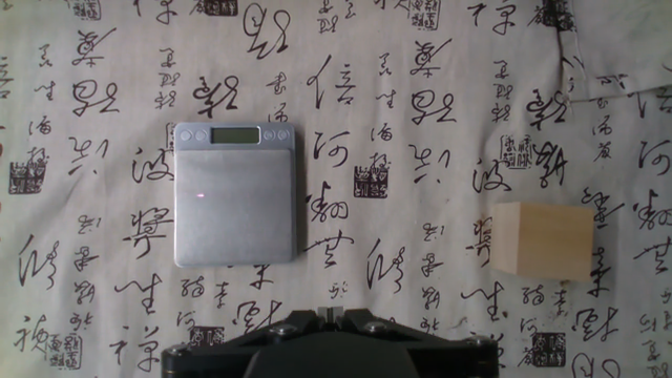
Q: how wide would u say the scale is
Use millimetres. No need to be exact. Number only.
A: 102
Q: How far away does the block sit from the point where this was shot? Use millimetres. No need to be exact. Number only.
A: 374
